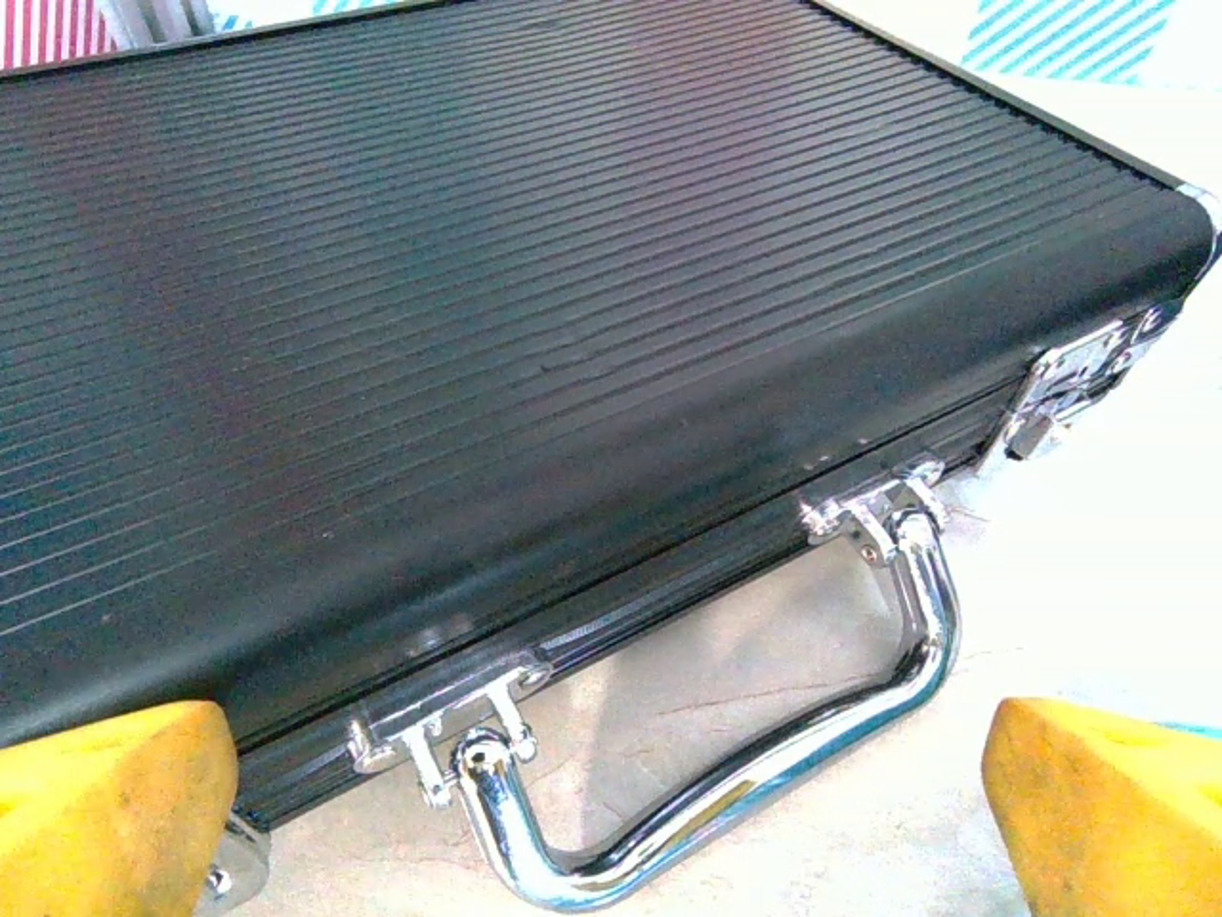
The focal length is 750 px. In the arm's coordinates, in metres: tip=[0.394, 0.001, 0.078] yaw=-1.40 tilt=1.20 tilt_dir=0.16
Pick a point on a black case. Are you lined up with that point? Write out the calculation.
Black case: at (537, 287)
Going straight down, the gripper lands at: (594, 861)
Offset right in the picture ≈ -0.013 m
Offset up in the picture ≈ 0.084 m
Picture right, in the arm's axes = (cos(yaw), sin(yaw)) = (cos(-1.40), sin(-1.40)) = (0.170, -0.985)
Picture up, in the arm's axes = (-sin(yaw), cos(yaw)) = (0.985, 0.170)
Move = offset right · picture right + offset up · picture up = -0.013 · (0.170, -0.985) + 0.084 · (0.985, 0.170) = (0.081, 0.027) m
New position = tip + move = (0.394, 0.001) + (0.081, 0.027) = (0.475, 0.028) m
Distance to move = √(0.081² + 0.027²) = 0.085 m
Lined up (within 0.02 m)? 0.085 ≥ 0.02, so no
